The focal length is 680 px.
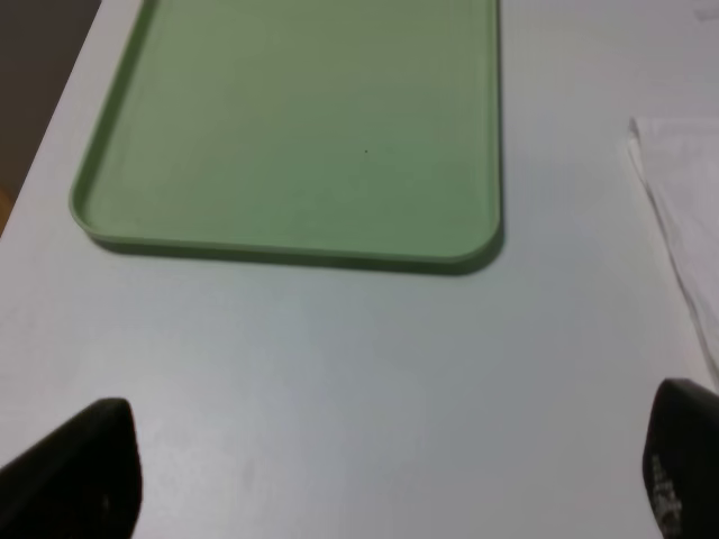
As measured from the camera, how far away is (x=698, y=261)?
0.357 m

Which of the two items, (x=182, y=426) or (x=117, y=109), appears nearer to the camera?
(x=182, y=426)

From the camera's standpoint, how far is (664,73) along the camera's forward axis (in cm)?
43.5

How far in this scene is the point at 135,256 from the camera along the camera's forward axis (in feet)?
1.221

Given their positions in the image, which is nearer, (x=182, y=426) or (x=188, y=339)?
(x=182, y=426)

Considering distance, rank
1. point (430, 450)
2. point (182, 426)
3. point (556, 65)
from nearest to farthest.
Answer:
1. point (182, 426)
2. point (430, 450)
3. point (556, 65)

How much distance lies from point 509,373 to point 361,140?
162 mm

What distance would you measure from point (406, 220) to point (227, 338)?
4.54 inches

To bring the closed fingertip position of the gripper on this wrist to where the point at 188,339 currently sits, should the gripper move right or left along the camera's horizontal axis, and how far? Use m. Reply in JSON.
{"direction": "left", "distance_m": 0.093}

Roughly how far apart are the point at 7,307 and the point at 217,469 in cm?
14.7

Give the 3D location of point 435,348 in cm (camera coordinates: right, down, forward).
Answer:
(3.5, 3.8, 34.0)

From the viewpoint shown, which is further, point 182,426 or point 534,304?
point 534,304

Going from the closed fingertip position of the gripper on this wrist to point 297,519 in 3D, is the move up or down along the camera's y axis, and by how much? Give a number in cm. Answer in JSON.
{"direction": "down", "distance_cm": 7.7}

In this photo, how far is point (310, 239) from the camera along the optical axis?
0.371 m

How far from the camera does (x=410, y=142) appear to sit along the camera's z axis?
0.402 metres

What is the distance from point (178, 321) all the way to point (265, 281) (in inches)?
1.93

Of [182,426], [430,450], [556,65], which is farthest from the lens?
[556,65]

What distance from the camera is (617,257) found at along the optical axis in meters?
0.363

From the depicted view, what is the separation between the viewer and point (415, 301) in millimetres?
354

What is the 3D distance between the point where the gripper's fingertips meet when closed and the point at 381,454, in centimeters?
19.6

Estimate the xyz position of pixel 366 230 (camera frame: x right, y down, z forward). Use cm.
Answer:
(0.1, -2.3, 37.3)

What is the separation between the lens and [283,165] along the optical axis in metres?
0.395

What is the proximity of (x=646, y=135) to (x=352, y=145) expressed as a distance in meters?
0.173

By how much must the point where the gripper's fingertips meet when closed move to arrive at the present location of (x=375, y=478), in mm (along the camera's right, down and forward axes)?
(1, 62, 183)

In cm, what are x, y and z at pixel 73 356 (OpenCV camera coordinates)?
(-14.5, 4.1, 34.3)

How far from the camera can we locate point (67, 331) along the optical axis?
13.77 inches

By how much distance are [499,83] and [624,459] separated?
0.362 meters
